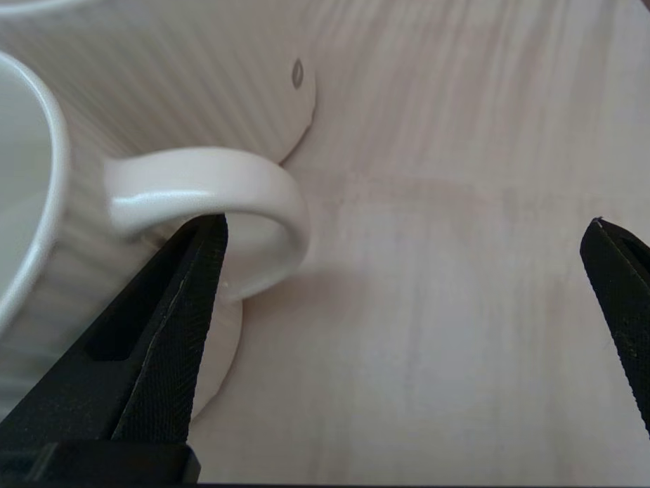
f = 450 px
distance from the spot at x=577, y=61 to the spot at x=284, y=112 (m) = 0.126
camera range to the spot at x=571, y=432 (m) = 0.128
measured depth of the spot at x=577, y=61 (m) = 0.181
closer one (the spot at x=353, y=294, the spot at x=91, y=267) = spot at x=91, y=267
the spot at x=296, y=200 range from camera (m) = 0.113
